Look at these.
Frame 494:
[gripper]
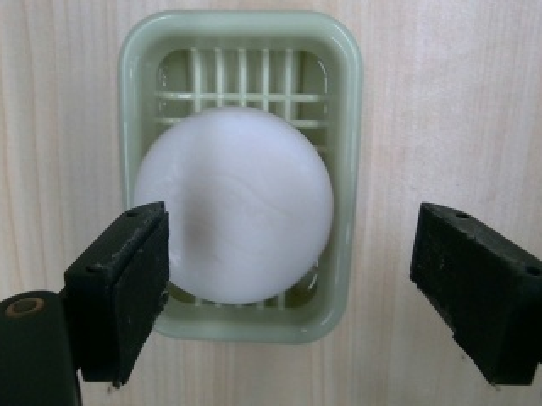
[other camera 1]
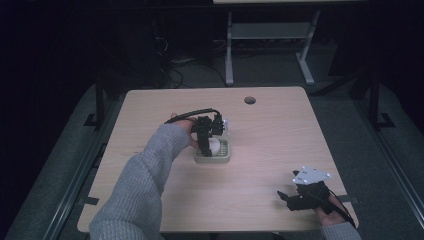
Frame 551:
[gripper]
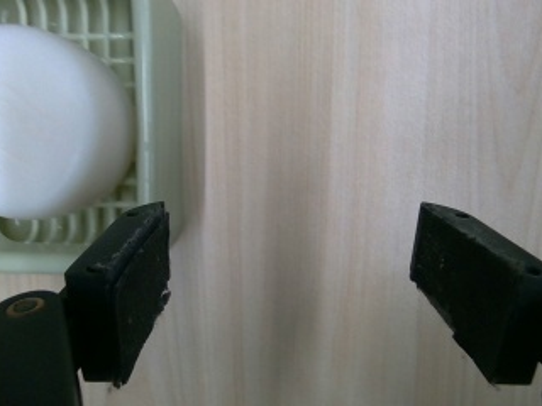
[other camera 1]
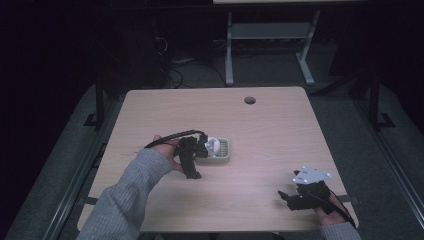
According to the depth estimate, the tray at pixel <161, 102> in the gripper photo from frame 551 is 0.141 meters from the camera.
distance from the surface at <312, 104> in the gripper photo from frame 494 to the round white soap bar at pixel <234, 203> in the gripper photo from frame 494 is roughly 0.057 meters
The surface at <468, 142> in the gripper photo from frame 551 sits 0.163 meters from the camera.
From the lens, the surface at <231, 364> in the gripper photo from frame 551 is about 0.179 meters away.
